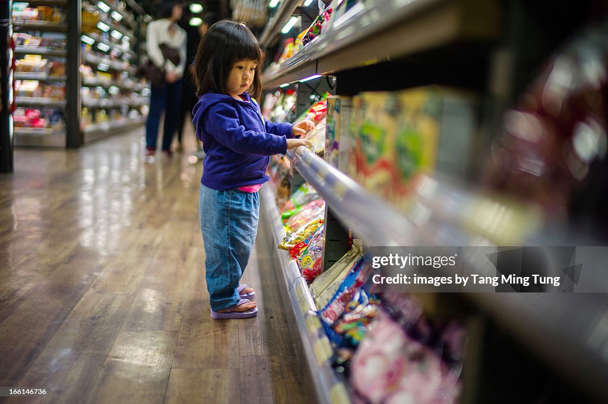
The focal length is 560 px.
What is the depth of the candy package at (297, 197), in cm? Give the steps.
Endpoints: (280, 210), (317, 192)
Real span ≈ 18.3 cm
Apparent span = sqrt((317 - 280)^2 + (210 - 192)^2) = 41 px
Distance from the camera = focal length * real span / apparent span = 560 * 18.3 / 41 = 250.0 cm
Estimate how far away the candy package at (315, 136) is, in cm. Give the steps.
Endpoints: (320, 120), (319, 153)
Real span ≈ 11.3 cm
Apparent span = sqrt((320 - 319)^2 + (153 - 120)^2) = 33 px
Distance from the camera = focal length * real span / apparent span = 560 * 11.3 / 33 = 191.8 cm
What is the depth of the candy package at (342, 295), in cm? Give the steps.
Endpoints: (363, 265), (319, 317)
Real span ≈ 16.7 cm
Apparent span = sqrt((363 - 319)^2 + (317 - 265)^2) = 68 px
Distance from the camera = focal length * real span / apparent span = 560 * 16.7 / 68 = 137.5 cm
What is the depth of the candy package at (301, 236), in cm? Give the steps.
Endpoints: (280, 248), (322, 218)
Real span ≈ 18.2 cm
Apparent span = sqrt((322 - 280)^2 + (248 - 218)^2) = 52 px
Distance from the camera = focal length * real span / apparent span = 560 * 18.2 / 52 = 196.0 cm
